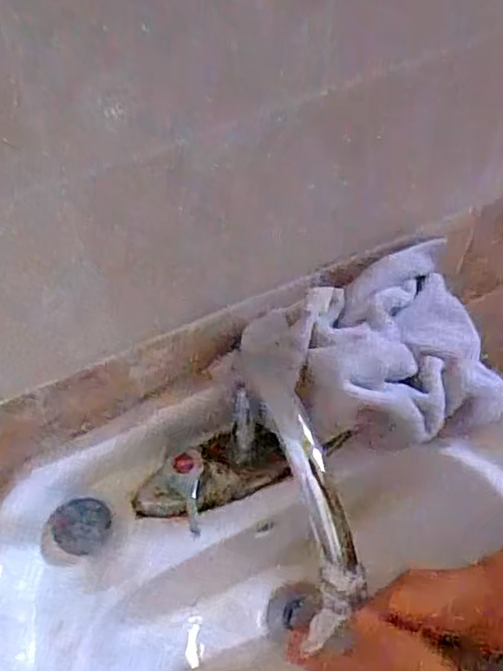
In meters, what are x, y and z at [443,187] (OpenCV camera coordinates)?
(0.152, -0.115, 0.525)

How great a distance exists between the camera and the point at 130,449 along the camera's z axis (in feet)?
1.66

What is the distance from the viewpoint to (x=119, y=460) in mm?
506

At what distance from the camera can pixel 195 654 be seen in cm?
53.4

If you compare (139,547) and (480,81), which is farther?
(139,547)

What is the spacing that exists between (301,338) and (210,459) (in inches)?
5.09

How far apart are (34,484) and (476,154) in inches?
16.41

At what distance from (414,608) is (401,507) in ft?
0.64

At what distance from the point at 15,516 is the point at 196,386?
0.544 feet

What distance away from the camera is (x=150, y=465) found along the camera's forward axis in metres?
0.51

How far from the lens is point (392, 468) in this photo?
1.972ft

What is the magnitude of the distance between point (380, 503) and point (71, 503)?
291 millimetres

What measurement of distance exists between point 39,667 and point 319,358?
305 millimetres

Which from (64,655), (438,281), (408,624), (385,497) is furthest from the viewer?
(385,497)

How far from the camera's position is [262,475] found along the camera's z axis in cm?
51.1

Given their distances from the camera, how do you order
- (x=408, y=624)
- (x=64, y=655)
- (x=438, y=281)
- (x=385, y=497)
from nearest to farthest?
1. (x=408, y=624)
2. (x=64, y=655)
3. (x=438, y=281)
4. (x=385, y=497)

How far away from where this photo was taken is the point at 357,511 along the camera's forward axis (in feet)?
2.02

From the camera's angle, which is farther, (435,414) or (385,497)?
(385,497)

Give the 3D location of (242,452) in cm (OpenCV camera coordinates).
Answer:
(-0.7, 9.3, 50.9)

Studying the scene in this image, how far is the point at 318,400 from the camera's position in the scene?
0.47 metres

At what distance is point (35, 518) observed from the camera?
487mm

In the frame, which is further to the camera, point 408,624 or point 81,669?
point 81,669

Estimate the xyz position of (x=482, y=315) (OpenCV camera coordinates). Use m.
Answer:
(0.358, -0.030, 0.997)
